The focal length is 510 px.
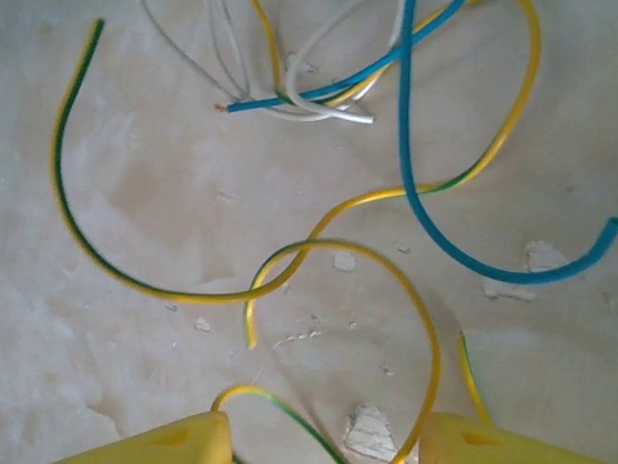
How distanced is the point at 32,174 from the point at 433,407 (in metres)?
0.200

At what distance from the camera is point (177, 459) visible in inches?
2.82

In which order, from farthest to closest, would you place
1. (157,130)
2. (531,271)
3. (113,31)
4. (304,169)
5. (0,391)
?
1. (0,391)
2. (113,31)
3. (157,130)
4. (304,169)
5. (531,271)

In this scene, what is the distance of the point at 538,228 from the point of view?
9.8 cm

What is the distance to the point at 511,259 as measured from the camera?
0.100m

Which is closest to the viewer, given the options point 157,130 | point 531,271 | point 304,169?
point 531,271

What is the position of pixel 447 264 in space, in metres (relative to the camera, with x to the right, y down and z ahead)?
(0.030, 0.007, 0.108)

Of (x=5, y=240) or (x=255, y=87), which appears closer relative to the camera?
(x=255, y=87)

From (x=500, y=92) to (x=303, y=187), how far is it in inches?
2.10

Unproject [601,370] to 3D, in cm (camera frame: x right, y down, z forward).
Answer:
(5.3, 2.5, 8.9)

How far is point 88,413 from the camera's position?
0.190 metres

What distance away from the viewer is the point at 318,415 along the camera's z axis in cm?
12.6

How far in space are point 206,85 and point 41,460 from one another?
0.169 metres

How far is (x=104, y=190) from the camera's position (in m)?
0.190

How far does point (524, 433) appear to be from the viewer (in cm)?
9.7

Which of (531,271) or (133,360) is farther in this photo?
(133,360)

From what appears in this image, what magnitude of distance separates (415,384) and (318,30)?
0.298ft

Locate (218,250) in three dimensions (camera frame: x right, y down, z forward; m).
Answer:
(-0.027, 0.006, 0.152)

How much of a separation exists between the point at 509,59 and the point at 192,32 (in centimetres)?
10.4

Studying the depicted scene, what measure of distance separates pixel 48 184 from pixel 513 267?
0.193 meters

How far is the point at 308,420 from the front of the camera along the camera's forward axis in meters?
0.128

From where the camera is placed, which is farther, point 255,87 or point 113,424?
point 113,424

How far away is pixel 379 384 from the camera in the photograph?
0.382 feet
